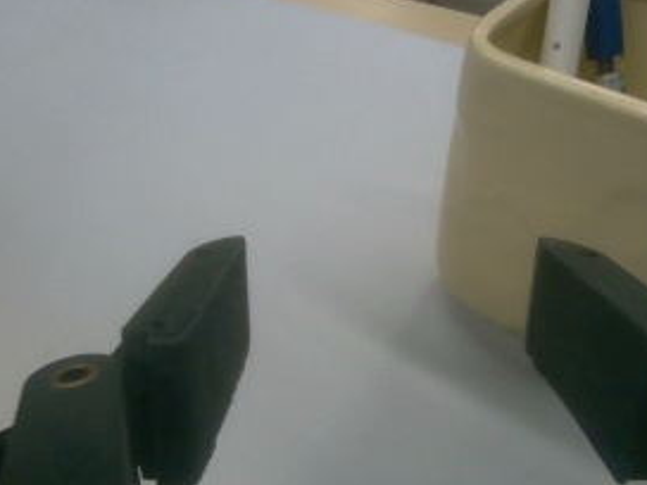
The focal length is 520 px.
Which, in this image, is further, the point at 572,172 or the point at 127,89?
the point at 127,89

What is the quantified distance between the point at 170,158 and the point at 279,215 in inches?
3.25

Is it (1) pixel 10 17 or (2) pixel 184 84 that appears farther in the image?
(1) pixel 10 17

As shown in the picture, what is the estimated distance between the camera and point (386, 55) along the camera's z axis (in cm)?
36.0

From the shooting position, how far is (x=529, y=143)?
139 millimetres

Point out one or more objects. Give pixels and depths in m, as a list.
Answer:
- blue pen (605,10): 0.161 m
- white pen (564,10): 0.157 m
- cup (612,179): 0.130 m

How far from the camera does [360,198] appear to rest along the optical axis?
0.870ft

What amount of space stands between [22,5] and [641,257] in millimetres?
505

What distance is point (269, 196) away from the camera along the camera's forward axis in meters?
0.270

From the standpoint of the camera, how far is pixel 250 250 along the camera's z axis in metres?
0.246

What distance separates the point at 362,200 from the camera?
0.264 metres

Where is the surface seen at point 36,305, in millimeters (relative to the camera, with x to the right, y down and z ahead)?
(-126, 28, 232)

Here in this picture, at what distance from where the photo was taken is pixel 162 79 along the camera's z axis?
35.5cm

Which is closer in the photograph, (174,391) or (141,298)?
(174,391)

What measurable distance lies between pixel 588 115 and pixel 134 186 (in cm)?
23.0

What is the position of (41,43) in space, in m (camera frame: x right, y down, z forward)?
(-0.214, -0.151, 0.398)

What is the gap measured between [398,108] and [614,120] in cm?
20.6

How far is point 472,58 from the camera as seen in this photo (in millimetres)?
141
